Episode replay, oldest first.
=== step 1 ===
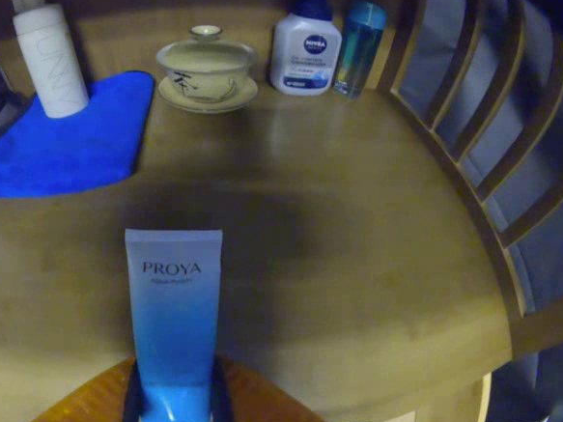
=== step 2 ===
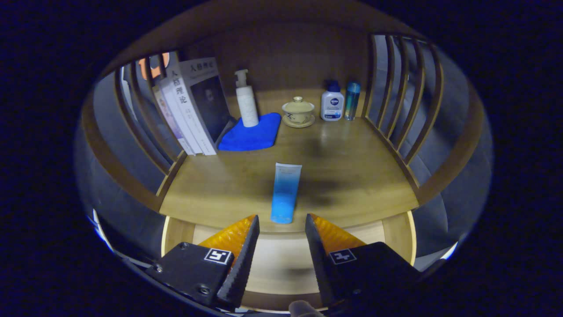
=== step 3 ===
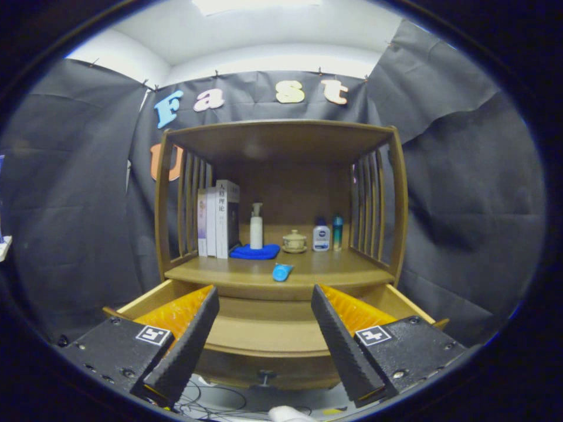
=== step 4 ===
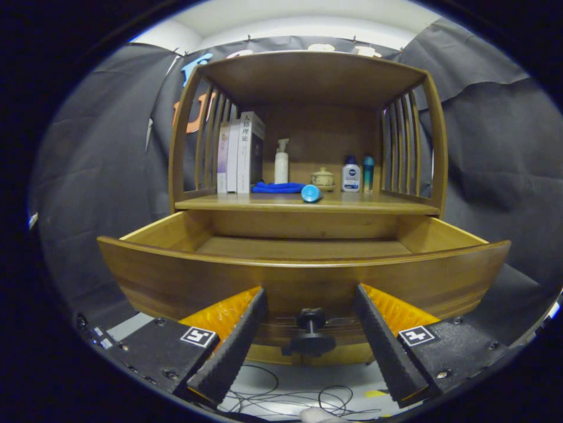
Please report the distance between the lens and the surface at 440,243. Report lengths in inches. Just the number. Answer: 9.5
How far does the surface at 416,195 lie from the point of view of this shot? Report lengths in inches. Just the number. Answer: 14.7
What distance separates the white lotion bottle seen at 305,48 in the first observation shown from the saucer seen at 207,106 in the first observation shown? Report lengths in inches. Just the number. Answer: 4.7
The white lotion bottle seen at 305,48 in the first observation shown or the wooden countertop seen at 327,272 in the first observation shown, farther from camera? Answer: white lotion bottle
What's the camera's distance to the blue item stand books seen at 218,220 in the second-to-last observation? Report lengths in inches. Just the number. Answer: 21.2
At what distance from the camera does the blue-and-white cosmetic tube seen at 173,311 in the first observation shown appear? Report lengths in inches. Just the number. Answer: 4.1
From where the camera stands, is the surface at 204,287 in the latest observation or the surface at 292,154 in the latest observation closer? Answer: surface at 204,287 in the latest observation
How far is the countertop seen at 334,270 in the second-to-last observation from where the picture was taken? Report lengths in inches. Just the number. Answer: 17.2
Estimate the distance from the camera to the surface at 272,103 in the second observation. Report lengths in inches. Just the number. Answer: 15.2
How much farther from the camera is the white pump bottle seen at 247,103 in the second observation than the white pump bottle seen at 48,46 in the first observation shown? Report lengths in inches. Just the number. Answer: 6.6
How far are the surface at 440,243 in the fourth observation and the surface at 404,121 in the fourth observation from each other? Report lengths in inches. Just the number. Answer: 15.2
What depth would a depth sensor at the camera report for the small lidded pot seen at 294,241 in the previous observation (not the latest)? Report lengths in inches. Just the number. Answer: 24.7
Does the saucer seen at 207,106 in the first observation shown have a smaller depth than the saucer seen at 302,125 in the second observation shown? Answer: yep
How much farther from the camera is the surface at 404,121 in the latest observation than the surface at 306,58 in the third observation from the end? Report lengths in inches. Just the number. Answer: 4.5
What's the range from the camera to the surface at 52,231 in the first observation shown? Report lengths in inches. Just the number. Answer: 6.2
